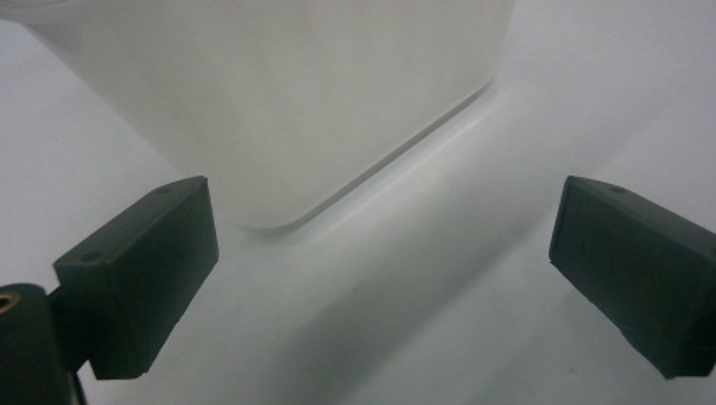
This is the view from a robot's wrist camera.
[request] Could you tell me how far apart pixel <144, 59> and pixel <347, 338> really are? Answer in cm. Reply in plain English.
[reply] Taking depth into account, pixel <144, 59> and pixel <347, 338> are 8.6 cm apart.
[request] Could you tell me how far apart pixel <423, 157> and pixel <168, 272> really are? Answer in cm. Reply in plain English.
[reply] Taking depth into account, pixel <423, 157> and pixel <168, 272> are 10.0 cm apart.
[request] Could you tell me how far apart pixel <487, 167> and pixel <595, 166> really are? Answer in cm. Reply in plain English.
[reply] Taking depth into account, pixel <487, 167> and pixel <595, 166> are 3.6 cm apart.
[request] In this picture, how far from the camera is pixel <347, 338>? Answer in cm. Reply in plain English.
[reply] In camera coordinates, pixel <347, 338> has a depth of 10.8 cm.
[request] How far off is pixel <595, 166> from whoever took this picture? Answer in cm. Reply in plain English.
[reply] The distance between the lens and pixel <595, 166> is 12.7 cm.
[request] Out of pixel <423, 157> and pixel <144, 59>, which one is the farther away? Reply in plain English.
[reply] Depth comparison of pixel <423, 157> and pixel <144, 59>: the farther is pixel <423, 157>.
